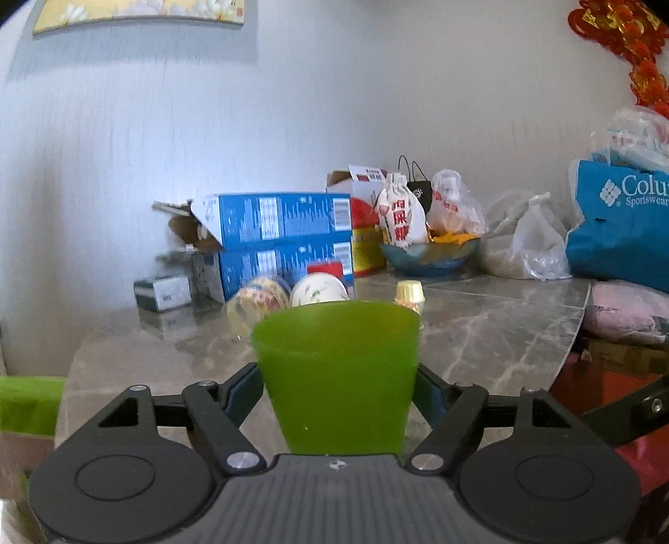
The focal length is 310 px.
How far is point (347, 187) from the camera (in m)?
0.915
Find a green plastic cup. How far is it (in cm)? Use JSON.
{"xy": [337, 373], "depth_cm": 10.6}
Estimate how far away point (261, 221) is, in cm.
56.8
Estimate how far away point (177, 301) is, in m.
0.592
